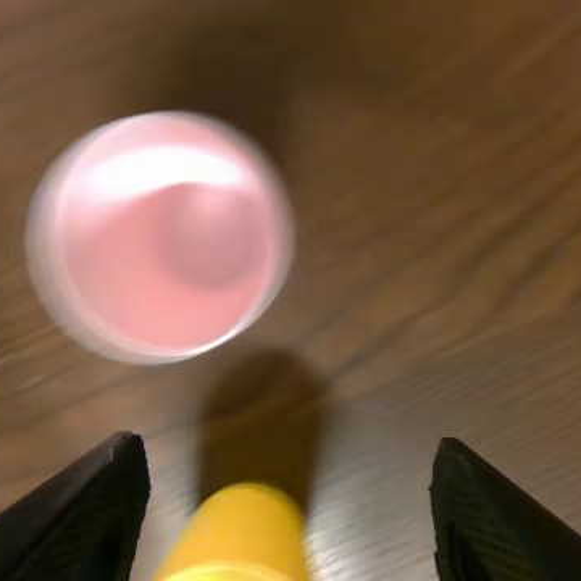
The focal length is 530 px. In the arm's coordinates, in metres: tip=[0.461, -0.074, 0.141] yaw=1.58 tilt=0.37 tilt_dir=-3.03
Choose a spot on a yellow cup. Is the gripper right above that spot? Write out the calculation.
Yellow cup: at (242, 541)
Where the gripper would land: (297, 343)
Error right in the picture ≈ -0.019 m
Error up in the picture ≈ -0.064 m
Picture right, in the arm's axes = (cos(yaw), sin(yaw)) = (cos(1.58), sin(1.58)) = (-0.009, 1.000)
Picture up, in the arm's axes = (-sin(yaw), cos(yaw)) = (-1.000, -0.009)
Move = error right * picture right + error up * picture up = -0.019 * (-0.009, 1.000) + (-0.064) * (-1.000, -0.009) = (0.064, -0.018) m
Target = tip + move = (0.461, -0.074) + (0.064, -0.018) = (0.525, -0.092) m
Length of the move = sqrt(0.064^2 + (-0.018)^2) = 0.066 m
Lined up (within 0.02 m)? 0.066 >= 0.02, so no
